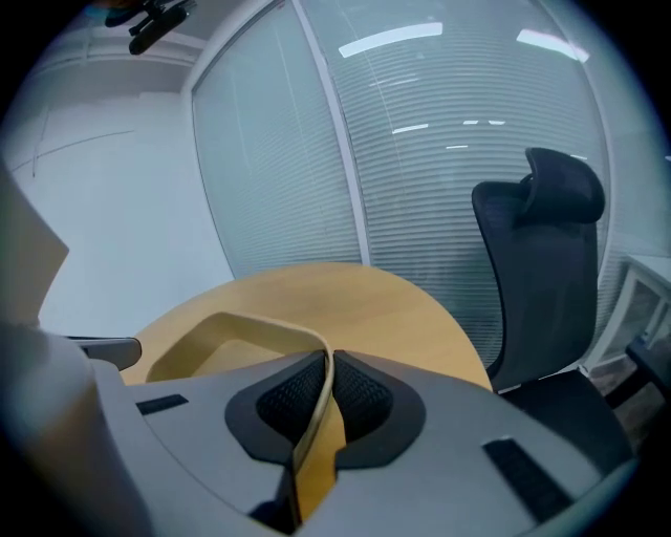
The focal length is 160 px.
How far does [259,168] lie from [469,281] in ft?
3.270

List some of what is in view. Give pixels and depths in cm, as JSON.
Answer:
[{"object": "container", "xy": [226, 336], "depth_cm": 14.8}]

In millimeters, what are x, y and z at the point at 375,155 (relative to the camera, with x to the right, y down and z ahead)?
(129, -372, 439)

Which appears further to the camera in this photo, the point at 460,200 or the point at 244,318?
the point at 460,200

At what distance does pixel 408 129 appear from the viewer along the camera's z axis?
0.362 m

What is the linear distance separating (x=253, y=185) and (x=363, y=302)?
758mm

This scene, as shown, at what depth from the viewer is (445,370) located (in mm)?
152

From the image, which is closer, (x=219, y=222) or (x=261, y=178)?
(x=261, y=178)

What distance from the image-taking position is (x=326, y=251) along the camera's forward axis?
2.212 feet

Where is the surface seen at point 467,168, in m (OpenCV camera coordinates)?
(0.390, -0.304, 0.341)

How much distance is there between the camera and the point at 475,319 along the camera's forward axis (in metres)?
0.519

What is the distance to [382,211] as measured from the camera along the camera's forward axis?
51.5 centimetres

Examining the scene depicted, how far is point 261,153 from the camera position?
1.908 feet

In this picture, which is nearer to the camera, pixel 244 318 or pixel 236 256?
pixel 244 318

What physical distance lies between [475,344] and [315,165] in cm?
103.8

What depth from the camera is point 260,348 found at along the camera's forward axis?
14.2 cm

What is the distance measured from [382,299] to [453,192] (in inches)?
15.95

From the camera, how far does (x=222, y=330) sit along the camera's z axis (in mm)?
146
